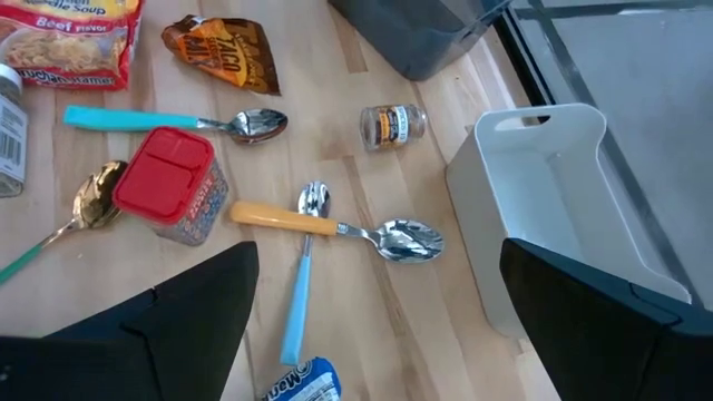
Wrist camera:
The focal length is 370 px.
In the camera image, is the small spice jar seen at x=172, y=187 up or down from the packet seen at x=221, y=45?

down

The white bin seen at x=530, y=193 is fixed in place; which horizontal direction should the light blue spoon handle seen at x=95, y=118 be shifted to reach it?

right

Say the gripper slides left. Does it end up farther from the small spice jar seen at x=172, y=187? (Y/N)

N

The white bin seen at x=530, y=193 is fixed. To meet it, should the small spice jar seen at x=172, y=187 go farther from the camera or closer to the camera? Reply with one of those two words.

farther

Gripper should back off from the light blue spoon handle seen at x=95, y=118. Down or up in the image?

down

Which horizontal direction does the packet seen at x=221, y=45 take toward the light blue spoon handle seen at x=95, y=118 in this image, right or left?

left

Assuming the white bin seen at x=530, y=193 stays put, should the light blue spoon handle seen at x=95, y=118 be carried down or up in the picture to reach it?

down

